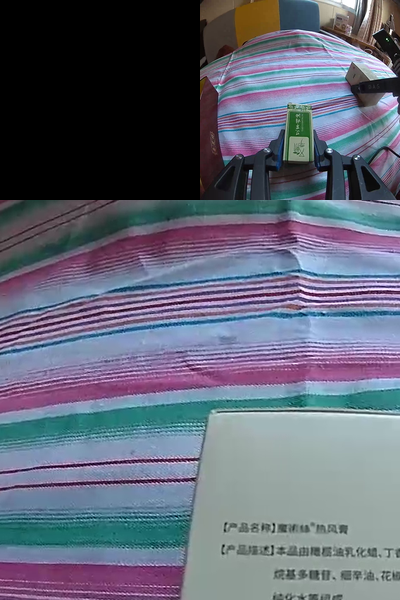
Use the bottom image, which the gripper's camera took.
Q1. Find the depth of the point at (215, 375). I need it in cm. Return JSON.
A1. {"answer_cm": 17.7}

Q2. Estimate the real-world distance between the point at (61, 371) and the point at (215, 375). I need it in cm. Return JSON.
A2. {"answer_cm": 7.6}

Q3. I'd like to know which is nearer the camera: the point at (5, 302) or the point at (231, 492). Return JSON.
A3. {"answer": "point at (231, 492)"}

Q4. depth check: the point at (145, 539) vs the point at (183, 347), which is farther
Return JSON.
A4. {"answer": "point at (183, 347)"}

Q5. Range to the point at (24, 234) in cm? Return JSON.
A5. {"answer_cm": 27.7}

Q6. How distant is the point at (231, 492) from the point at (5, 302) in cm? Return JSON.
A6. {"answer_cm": 22.9}

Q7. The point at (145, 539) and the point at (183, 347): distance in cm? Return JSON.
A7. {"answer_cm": 8.7}

